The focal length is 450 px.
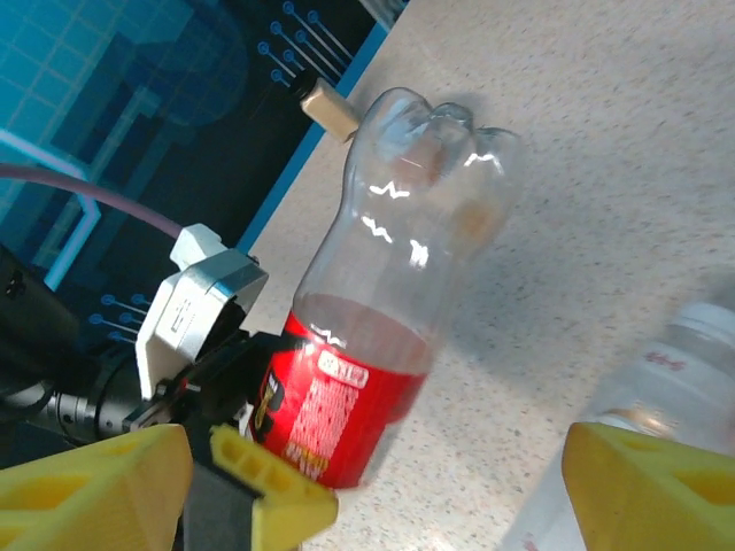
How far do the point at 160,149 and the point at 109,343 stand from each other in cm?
49.6

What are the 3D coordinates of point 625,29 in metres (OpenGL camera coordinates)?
(0.239, 0.234, -0.415)

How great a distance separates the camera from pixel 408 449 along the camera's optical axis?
38.8 cm

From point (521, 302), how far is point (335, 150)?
0.409 meters

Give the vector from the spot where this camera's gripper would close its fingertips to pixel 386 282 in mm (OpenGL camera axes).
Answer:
(6, 33, -90)

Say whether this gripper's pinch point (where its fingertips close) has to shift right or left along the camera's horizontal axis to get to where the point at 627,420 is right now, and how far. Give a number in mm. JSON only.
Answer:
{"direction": "right", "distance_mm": 133}

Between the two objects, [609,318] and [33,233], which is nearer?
[609,318]

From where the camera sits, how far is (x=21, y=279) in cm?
19.5

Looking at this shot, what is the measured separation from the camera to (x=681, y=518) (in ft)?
0.197

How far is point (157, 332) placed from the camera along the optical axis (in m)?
0.193

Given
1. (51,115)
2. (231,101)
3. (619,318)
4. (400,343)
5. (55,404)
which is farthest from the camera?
(231,101)

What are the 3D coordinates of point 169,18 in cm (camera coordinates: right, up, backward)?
(-27.4, 35.9, -61.0)

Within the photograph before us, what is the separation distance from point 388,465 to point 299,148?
21.86 inches

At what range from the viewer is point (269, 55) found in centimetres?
70.0

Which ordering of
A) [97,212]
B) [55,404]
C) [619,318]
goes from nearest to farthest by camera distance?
[55,404], [619,318], [97,212]

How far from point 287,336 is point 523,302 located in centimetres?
24.2

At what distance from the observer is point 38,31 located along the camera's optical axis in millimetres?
544

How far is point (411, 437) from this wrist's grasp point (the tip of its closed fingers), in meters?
0.318

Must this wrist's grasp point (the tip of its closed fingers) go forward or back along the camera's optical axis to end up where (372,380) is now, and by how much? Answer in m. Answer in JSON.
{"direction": "forward", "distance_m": 0.089}

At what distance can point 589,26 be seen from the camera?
0.445m

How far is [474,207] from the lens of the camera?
175mm

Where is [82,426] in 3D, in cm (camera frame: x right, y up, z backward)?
(-14.5, -7.4, -22.5)

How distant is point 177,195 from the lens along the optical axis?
70.2 cm

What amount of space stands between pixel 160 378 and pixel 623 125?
0.397m

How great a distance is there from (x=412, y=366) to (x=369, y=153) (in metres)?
0.088

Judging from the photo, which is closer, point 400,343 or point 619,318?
point 400,343

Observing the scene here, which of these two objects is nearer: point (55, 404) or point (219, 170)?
point (55, 404)
